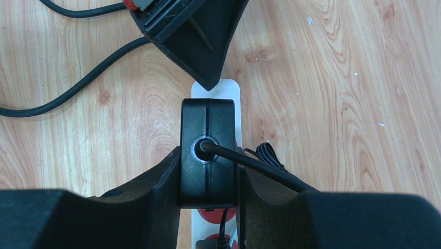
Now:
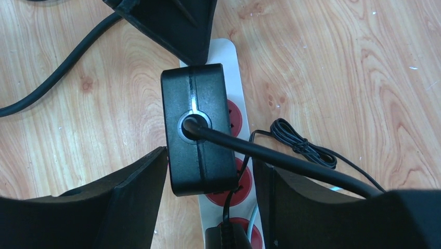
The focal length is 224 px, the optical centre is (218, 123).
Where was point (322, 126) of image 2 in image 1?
[303, 163]
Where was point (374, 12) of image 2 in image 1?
[356, 73]
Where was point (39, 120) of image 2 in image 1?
[56, 123]
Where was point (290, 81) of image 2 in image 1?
[281, 121]
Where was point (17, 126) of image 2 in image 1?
[34, 126]
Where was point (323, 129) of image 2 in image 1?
[303, 166]
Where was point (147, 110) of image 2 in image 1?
[155, 128]
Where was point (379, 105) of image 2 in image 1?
[351, 151]
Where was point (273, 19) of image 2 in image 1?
[274, 66]
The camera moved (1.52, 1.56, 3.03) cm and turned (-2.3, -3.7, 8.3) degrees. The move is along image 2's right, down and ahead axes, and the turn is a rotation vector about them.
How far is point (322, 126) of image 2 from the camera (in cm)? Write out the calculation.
In image 1: (303, 163)
Lens distortion: small
With the camera's turn undone = (303, 163) rotated by (2.3, 3.7, -8.3) degrees = (324, 141)
Parallax in y = 141 − 126 = 15 px
Pixels from centre = 141 − 123 = 18 px
Depth = (focal length × move down − pixels from centre × move ahead) / parallax = (224 × 1.56 − 18 × 3.03) / 15 = (349.44 − 54.54) / 15 = 294.9 / 15 = 19.7 cm
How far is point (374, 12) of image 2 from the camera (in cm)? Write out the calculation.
In image 1: (356, 73)
Lens distortion: small
With the camera's turn undone = (356, 73) rotated by (2.3, 3.7, -8.3) degrees = (369, 39)
Parallax in y = 39 − 12 = 27 px
Pixels from centre = 39 − 123 = -84 px
Depth = (focal length × move down − pixels from centre × move ahead) / parallax = (224 × 1.56 − (-84) × 3.03) / 27 = (349.44 − (-254.52)) / 27 = 603.96 / 27 = 22.4 cm
